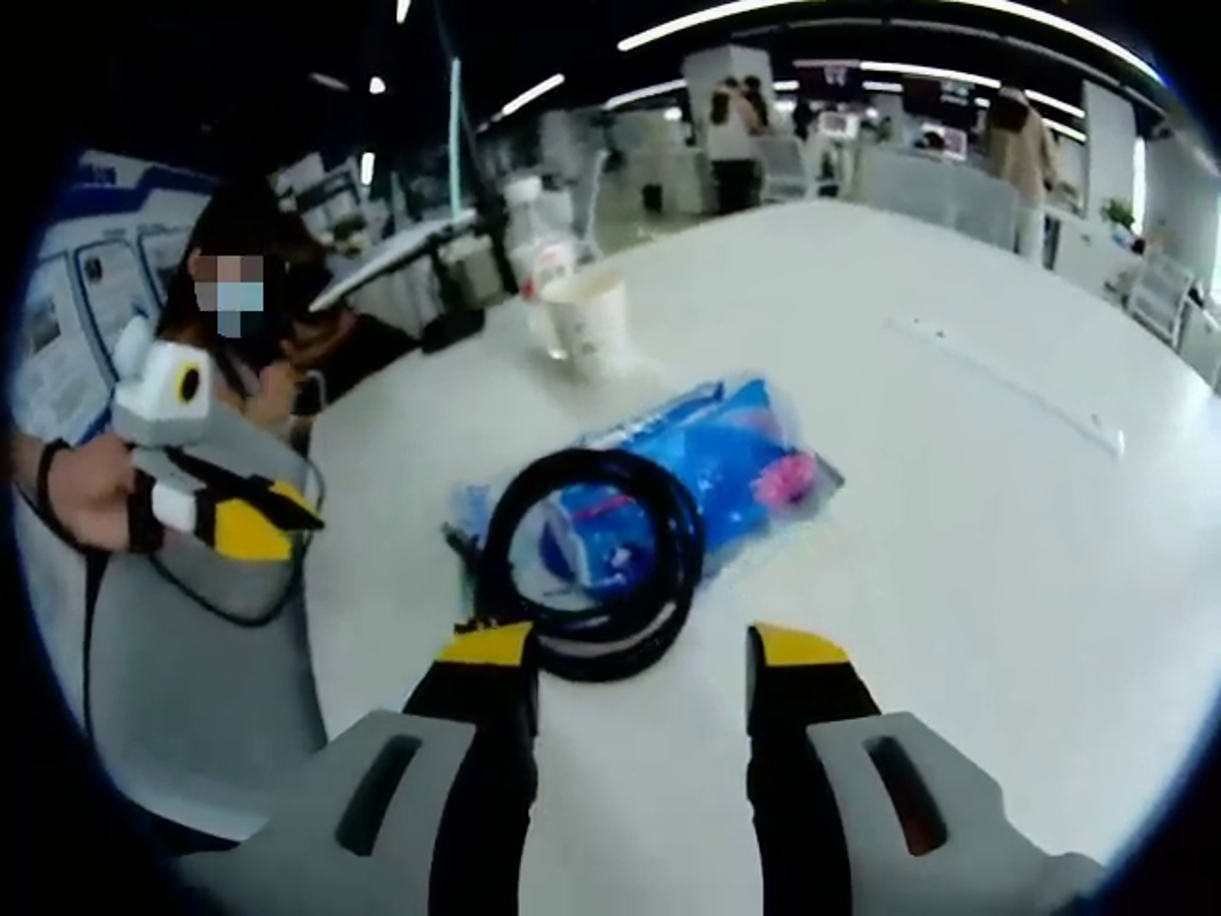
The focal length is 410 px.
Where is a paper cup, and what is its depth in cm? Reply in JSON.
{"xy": [586, 304], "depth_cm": 28.5}
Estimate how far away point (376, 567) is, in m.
0.24
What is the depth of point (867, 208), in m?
0.72
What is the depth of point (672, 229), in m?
3.36
